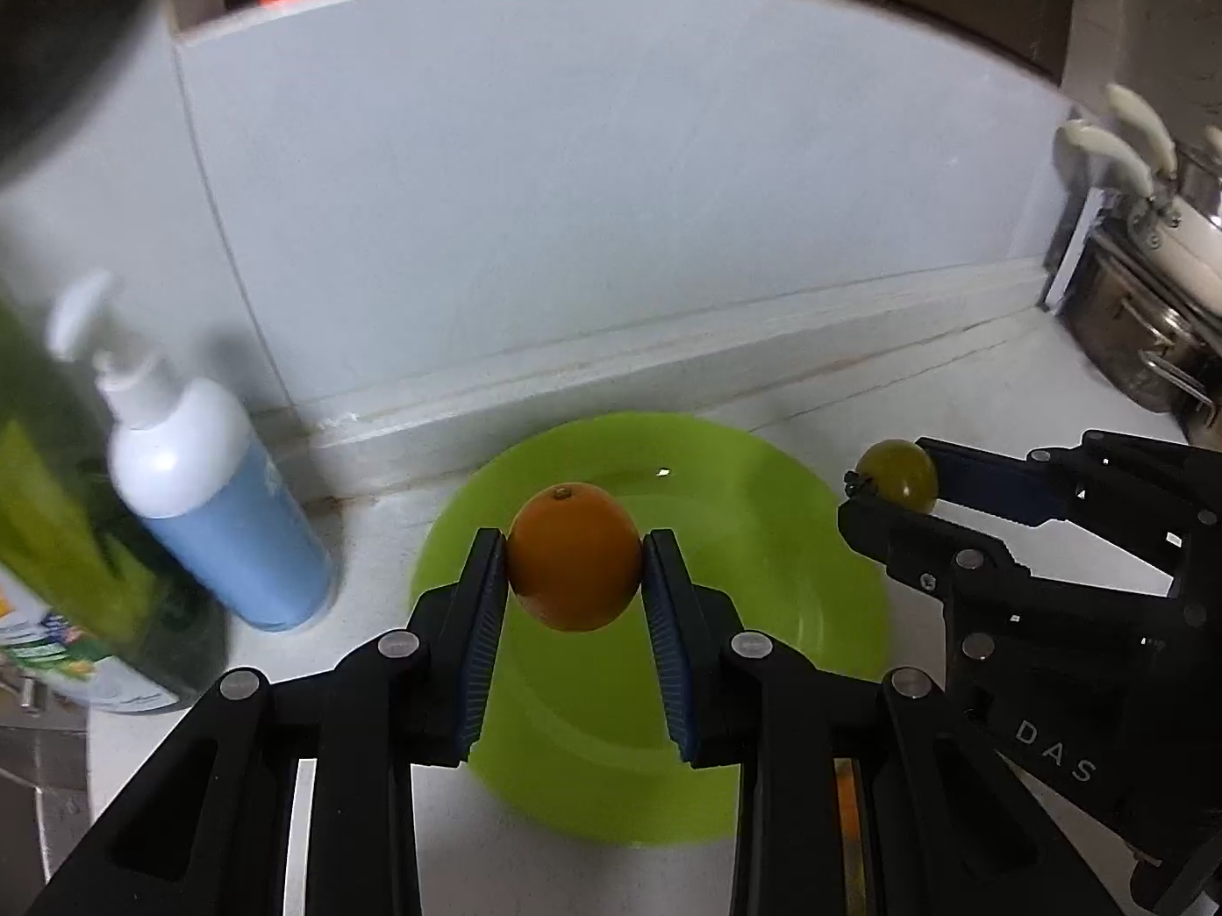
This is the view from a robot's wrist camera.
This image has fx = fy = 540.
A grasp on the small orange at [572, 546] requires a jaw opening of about 3 cm.
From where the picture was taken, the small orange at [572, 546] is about 10 cm away.
